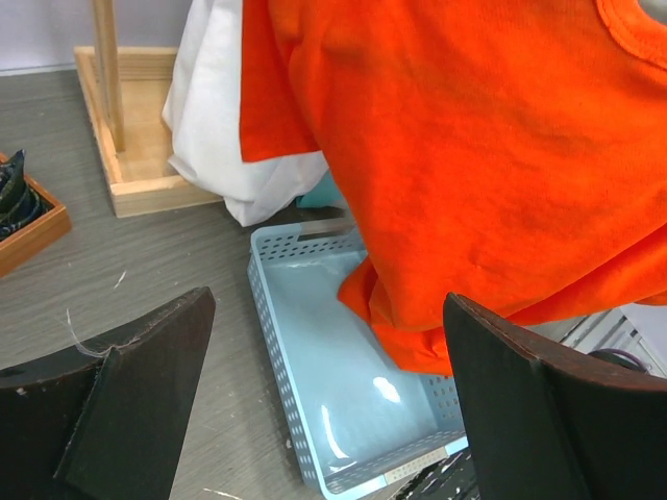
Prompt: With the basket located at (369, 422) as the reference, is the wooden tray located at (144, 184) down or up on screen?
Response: Up.

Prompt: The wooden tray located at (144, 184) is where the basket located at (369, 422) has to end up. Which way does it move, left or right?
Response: Left.

